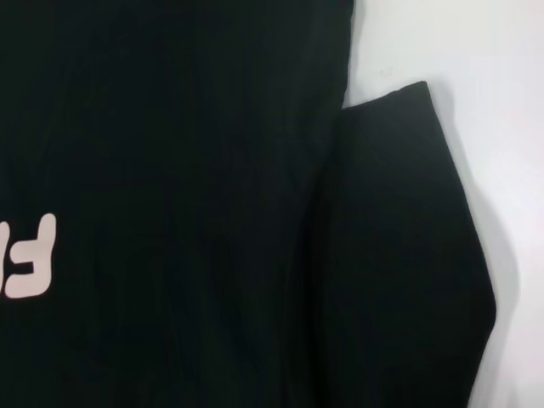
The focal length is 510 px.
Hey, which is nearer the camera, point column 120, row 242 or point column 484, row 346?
Point column 484, row 346

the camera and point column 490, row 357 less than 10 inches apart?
Yes

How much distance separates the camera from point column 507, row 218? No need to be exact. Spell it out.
Eight inches

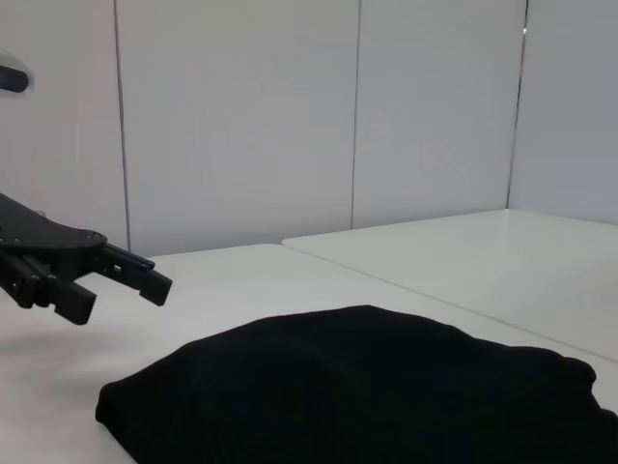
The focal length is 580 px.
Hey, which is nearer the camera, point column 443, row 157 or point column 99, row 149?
Point column 99, row 149

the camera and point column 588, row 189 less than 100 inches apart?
Yes

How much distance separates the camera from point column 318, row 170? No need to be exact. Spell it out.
Thirty-nine inches

